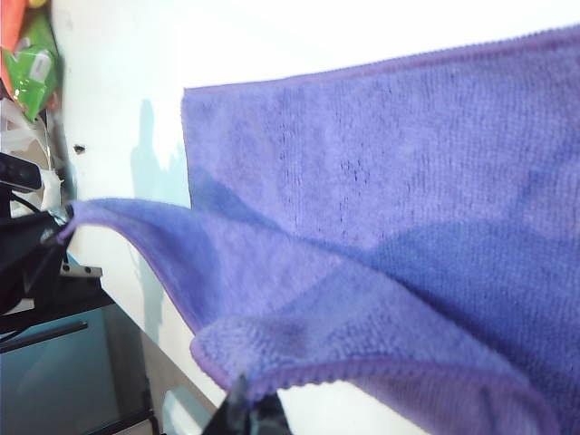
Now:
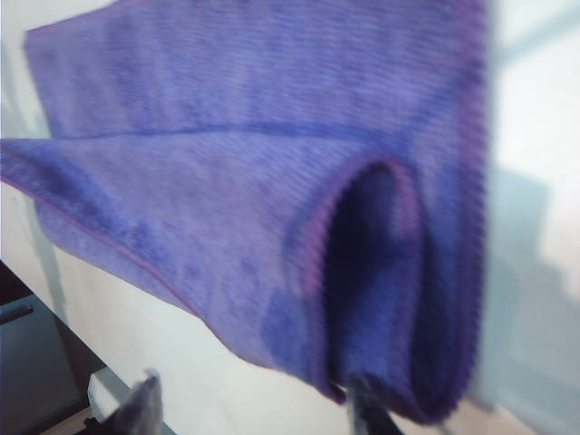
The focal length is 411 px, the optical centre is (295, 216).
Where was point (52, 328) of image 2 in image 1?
[102, 346]
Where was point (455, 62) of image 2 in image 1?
out of view
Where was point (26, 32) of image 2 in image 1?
[185, 89]
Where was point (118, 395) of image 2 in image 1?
[194, 418]
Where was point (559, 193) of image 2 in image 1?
out of view
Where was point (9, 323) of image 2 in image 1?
[64, 337]
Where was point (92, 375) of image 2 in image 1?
[168, 392]
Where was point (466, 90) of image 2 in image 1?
out of view
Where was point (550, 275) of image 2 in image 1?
out of view
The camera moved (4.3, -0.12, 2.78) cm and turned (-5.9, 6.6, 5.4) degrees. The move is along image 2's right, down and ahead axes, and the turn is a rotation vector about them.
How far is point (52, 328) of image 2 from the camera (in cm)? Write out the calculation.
Same point in image 1: (102, 346)
Lens distortion: small
Without the rotation = (102, 346) rotated by (5.9, -6.6, -5.4) degrees = (60, 327)
Disparity in x = 60 - 52 = 8 px, too small to triangulate
Depth by eye ≈ 321.0 cm
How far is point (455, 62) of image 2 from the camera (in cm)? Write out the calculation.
Same point in image 1: out of view, so can't triangulate
Depth by eye ≈ 9.1 cm
